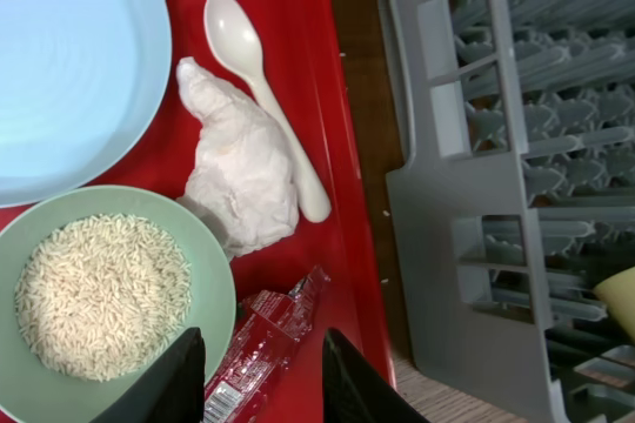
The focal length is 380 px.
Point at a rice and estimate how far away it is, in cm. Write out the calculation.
Pixel: (102, 291)
Opposite edges: (102, 215), (102, 380)
Size in pixels = 380 - 215 = 165 px
Actual size ~ 9.2 cm
Distance from the camera = focal length * actual size / size in pixels = 380 * 9.2 / 165 = 21.2 cm
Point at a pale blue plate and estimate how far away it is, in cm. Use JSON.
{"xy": [28, 78], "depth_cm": 21.0}
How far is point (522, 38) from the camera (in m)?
0.33
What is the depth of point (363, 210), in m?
0.27
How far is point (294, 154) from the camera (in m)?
0.25
